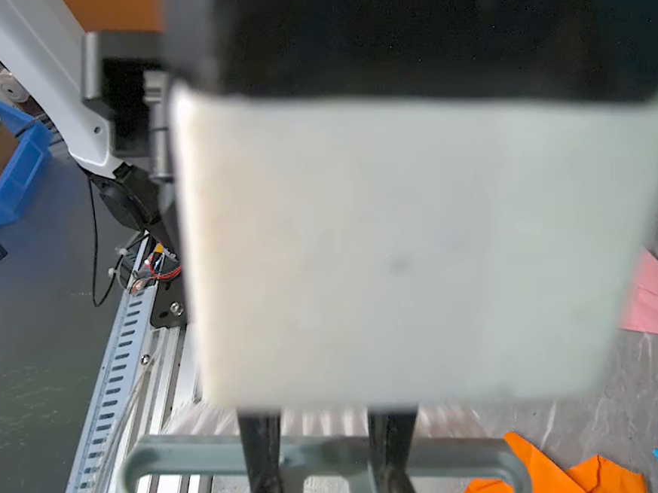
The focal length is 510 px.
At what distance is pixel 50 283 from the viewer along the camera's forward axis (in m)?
0.625

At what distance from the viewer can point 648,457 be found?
0.301 metres

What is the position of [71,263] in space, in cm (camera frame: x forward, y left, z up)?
(63.1, 31.8, -1.7)

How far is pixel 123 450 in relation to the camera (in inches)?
17.70

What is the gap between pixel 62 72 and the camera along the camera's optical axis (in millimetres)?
371

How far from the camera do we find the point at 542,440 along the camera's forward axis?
1.071 ft

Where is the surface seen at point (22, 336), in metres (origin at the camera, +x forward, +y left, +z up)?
(0.590, 0.350, -0.094)

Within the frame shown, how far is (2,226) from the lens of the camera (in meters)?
0.749

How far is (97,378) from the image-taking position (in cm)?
50.8

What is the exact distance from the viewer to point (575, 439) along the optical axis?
0.319m

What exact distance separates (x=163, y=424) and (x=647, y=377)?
0.371m

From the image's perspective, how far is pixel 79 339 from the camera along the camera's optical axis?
0.550 metres

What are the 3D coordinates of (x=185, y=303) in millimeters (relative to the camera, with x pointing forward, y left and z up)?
(502, 141, -50)
